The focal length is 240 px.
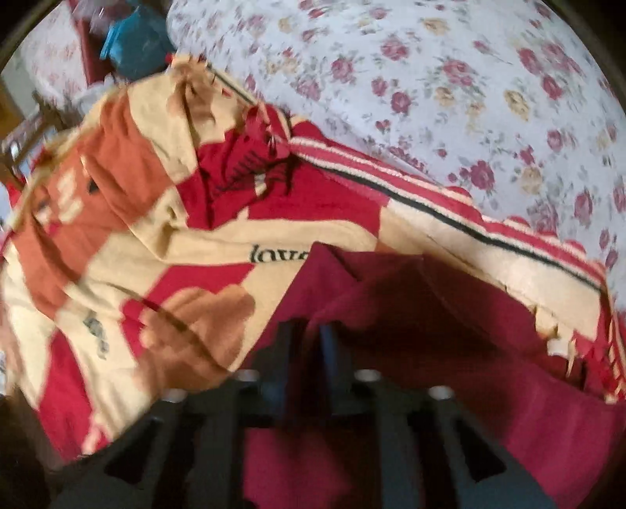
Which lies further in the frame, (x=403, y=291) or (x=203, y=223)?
(x=203, y=223)

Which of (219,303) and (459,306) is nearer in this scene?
(459,306)

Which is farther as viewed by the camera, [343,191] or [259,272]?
[343,191]

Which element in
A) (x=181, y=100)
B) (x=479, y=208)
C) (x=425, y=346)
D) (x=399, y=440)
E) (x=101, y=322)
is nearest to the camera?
(x=399, y=440)

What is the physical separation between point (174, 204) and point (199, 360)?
0.164 metres

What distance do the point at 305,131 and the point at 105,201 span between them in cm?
23.2

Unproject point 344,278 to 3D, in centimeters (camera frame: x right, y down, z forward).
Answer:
(2.4, 0.6, 13.9)

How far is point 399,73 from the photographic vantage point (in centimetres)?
14.9

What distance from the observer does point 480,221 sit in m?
0.155

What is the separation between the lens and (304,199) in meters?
0.218

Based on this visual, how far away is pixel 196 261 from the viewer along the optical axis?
0.673 ft

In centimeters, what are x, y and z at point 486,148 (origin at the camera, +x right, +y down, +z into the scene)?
(15.2, -9.8, 13.6)

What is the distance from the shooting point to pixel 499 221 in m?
0.152

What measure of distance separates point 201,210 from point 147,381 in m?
0.170

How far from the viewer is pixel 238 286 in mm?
173

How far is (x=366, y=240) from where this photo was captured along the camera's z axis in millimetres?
177

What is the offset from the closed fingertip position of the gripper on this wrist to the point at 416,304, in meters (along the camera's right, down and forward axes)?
(0.069, -0.014, 0.005)

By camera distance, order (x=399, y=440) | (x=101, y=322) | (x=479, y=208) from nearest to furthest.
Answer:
(x=399, y=440), (x=479, y=208), (x=101, y=322)

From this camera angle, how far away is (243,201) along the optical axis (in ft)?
0.743

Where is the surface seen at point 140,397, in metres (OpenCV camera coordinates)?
(-0.126, 0.101, 0.135)

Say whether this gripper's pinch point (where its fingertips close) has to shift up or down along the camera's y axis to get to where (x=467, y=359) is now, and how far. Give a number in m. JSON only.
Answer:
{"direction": "down", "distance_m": 0.021}

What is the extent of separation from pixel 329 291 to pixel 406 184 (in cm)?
12.5

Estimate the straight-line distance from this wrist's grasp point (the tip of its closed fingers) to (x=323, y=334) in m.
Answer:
0.027

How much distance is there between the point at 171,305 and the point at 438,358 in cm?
20.3

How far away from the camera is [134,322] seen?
174 millimetres

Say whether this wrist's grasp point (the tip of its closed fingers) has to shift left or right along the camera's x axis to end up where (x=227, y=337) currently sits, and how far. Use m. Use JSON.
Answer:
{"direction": "left", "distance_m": 0.049}

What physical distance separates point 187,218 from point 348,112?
0.634 feet
